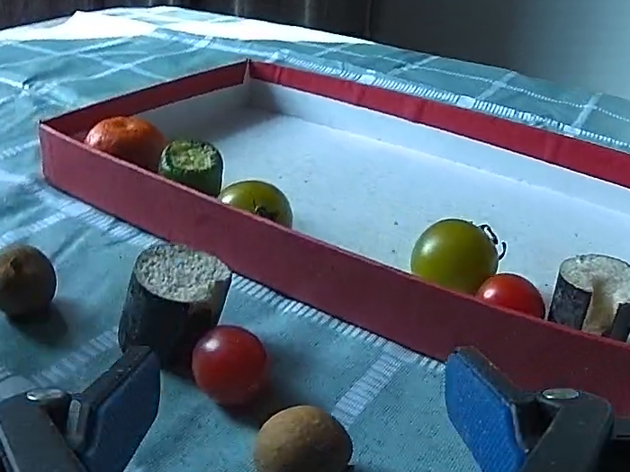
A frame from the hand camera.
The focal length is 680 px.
Input: left or right: which way does the brown fruit at <302, 446> go to reach the red box at <578, 186>?
Output: right
Input: depth check: moving the brown fruit at <302, 446> to the red box at <578, 186>, does it go closer to the camera or farther from it?
Output: farther
Input: Against the red cherry tomato at <228, 360>, is the red box at <578, 186> farther from or nearer to the camera? Reply farther or closer.
Output: farther
Input: Is the red cherry tomato at <228, 360> more than 10 mm wide from edge to edge? Return a boolean.
Output: true
Input: In this photo, with respect to the red cherry tomato at <228, 360>, does the red box at <578, 186> appear left or right?
Output: right
